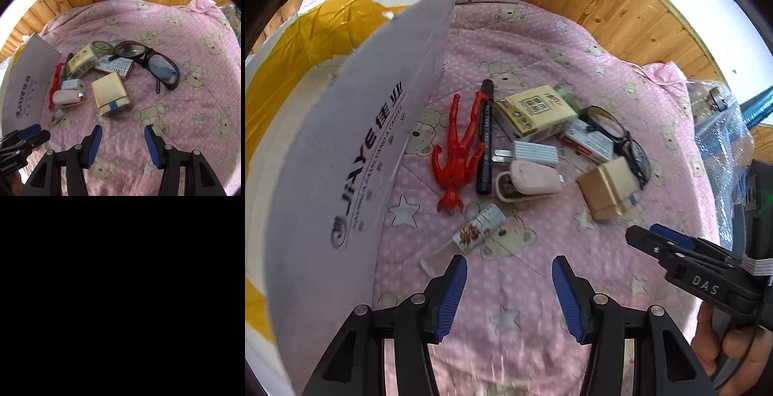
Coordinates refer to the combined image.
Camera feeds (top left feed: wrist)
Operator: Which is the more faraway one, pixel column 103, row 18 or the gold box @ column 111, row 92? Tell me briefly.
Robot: Pixel column 103, row 18 lies farther out.
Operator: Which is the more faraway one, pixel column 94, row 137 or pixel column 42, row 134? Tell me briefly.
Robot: Pixel column 42, row 134 lies farther out.
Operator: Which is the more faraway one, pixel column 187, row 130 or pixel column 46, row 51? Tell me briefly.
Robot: Pixel column 46, row 51 lies farther out.
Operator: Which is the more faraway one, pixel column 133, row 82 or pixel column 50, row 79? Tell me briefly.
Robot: Pixel column 50, row 79 lies farther out.
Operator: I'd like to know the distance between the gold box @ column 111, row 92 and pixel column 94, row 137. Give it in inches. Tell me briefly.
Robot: Just about 2.6 inches.
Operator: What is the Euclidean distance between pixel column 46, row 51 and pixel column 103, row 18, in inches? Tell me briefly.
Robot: I'd say 7.9 inches.
